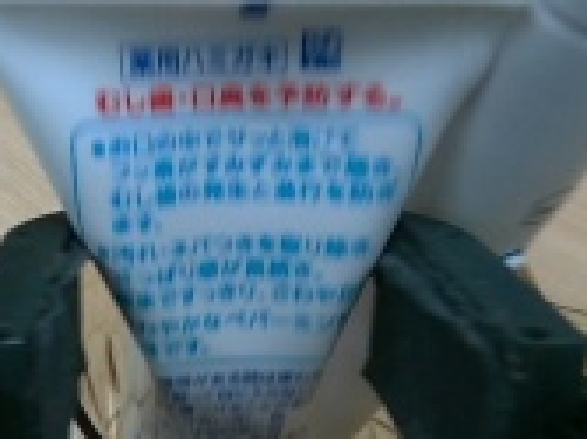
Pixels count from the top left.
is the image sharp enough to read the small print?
no, blurry and low-res

How far apart, point to point, are the spot at (173, 96) and the toothpaste tube at (247, 275)?
My estimate is 2.3 cm.

Is the toothpaste tube at (247, 275) more than 4.2 cm from where the picture was taken? True or false?
True

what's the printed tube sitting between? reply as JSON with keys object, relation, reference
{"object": "printed tube", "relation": "between", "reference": "black gripper fingers"}

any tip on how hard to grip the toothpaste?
Grip it gently, since squeezing a soft tube could deform it or push paste out.

How far into the scene is the spot at (205, 194), counting from the camera?
8.4 cm or so.

